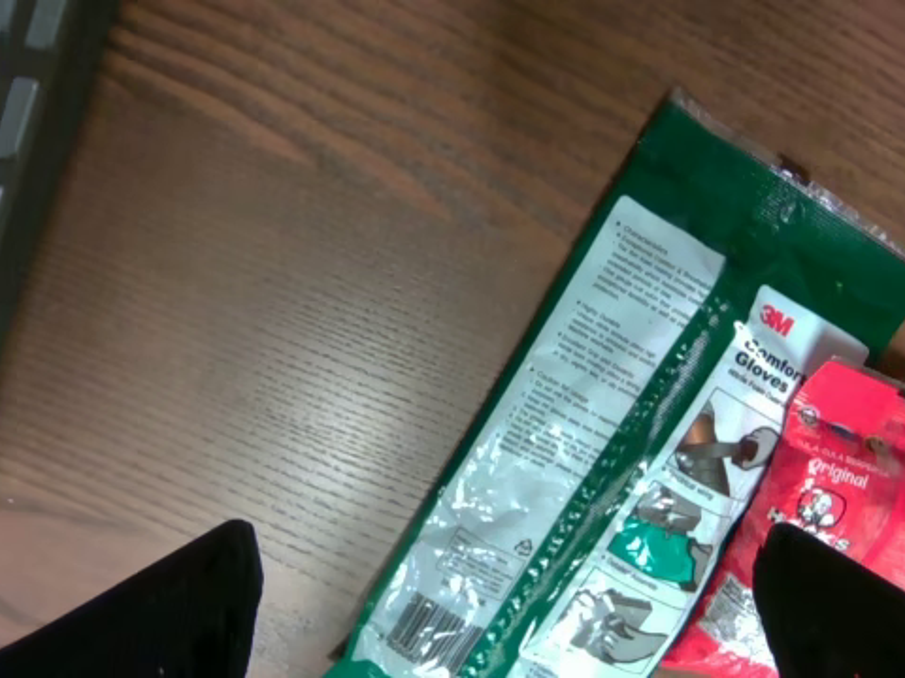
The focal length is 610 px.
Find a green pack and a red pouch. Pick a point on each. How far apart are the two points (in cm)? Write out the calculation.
Green pack: at (728, 283), depth ≈ 25.4 cm
Red pouch: at (890, 477), depth ≈ 25.0 cm
Offset in the image plane ≈ 10.4 cm
Depth offset = 25.4 - 25.0 = 0.4 cm
Distance = √(offset in the image plane² + depth offset²) = √(10.4² + 0.4²) = 10.4 cm
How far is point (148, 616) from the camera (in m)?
0.069
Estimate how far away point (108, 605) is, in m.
0.067
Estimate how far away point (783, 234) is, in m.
0.255
